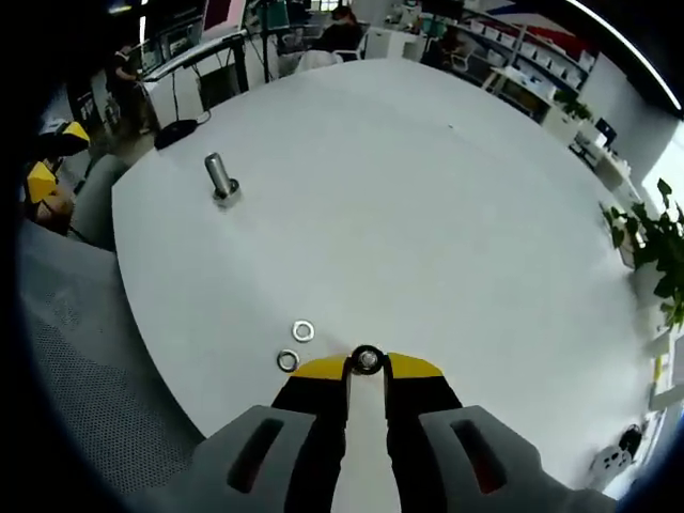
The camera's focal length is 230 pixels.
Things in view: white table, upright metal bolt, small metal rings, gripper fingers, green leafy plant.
Say whether the washer located at <367, 360> sits closer to the lens than point <369, 90> does.
Answer:
yes
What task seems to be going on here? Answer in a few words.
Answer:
Picking up small metal rings
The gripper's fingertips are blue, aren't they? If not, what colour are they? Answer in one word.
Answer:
Yellow
Give an estimate of the distance between point <492, 309> and point <191, 362>.
Answer:
about 30.2 centimetres
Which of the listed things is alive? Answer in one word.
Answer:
Plant
Camera-to-point located at <221, 177> range?
Answer:
about 20.8 centimetres
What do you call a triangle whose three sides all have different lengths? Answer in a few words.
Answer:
A scalene triangle
